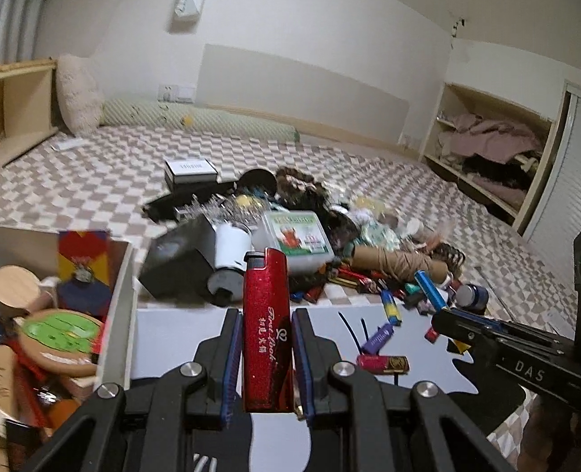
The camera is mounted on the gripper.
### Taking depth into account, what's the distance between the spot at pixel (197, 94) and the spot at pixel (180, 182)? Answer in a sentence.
I get 0.753 m.

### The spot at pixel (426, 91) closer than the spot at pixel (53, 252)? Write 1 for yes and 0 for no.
0

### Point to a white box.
(116, 312)

